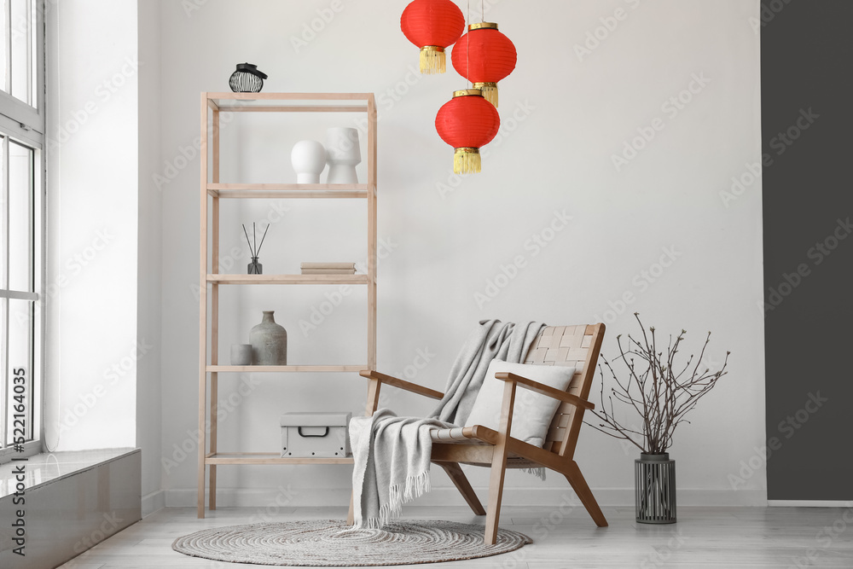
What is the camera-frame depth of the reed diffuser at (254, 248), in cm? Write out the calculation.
Edges: (254, 222), (254, 274)
True span across the view: about 23.8 cm
Span in pixels = 274 - 222 = 52 px
Focal length: about 840 px
Depth = focal length * true span / span in pixels = 840 * 23.8 / 52 = 384.5 cm
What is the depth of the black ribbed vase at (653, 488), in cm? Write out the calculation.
Edges: (654, 453), (656, 524)
True span across the view: about 27.1 cm
Span in pixels = sqrt((656 - 654)^2 + (524 - 453)^2) = 71 px
Depth = focal length * true span / span in pixels = 840 * 27.1 / 71 = 320.6 cm
